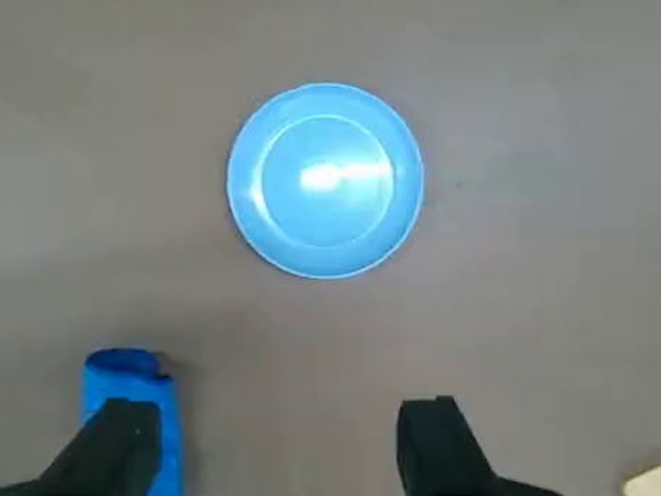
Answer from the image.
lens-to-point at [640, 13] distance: 579 mm
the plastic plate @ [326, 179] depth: 579 mm
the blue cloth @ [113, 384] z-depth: 568 mm
